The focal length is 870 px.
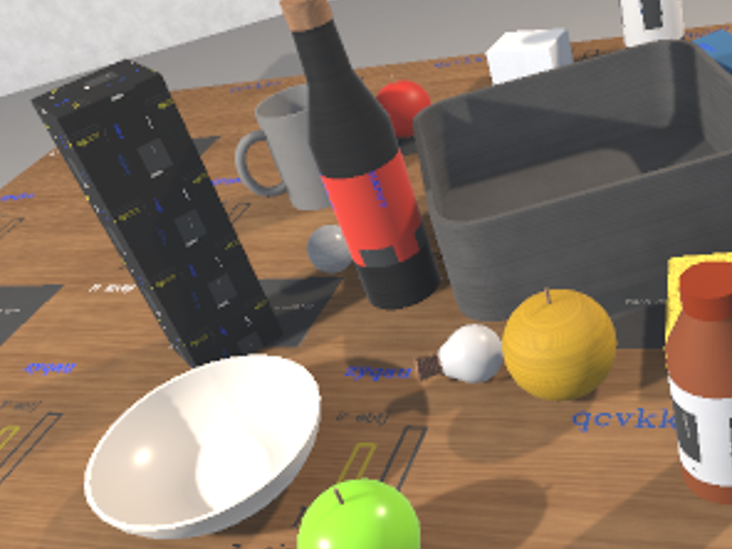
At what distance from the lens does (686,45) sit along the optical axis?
72.7 cm

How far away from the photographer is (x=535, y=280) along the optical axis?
0.605 meters

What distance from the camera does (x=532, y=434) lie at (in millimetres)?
518

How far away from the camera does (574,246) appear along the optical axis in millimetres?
591

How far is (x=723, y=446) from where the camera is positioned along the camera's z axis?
1.332 ft

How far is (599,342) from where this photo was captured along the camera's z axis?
1.636ft

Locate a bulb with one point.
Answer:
(466,357)

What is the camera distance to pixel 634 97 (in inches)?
30.39

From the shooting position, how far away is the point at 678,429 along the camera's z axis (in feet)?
1.399

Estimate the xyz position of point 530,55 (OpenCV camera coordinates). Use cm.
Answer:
(17.6, -23.2, 93.0)

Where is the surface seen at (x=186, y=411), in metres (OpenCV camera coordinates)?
(-0.119, 0.094, 0.615)
